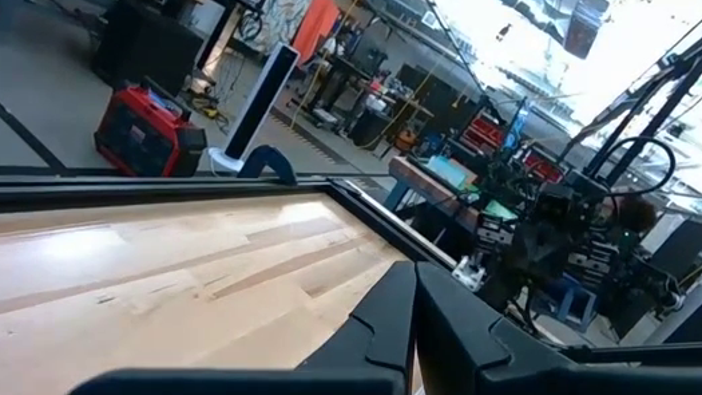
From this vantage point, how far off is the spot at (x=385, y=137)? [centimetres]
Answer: 532 cm
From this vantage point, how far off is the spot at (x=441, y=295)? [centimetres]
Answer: 8 cm
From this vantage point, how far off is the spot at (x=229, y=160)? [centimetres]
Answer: 320 cm
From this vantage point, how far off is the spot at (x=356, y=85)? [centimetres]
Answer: 524 cm
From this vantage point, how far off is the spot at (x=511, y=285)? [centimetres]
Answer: 72 cm
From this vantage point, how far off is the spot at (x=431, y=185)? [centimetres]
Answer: 179 cm
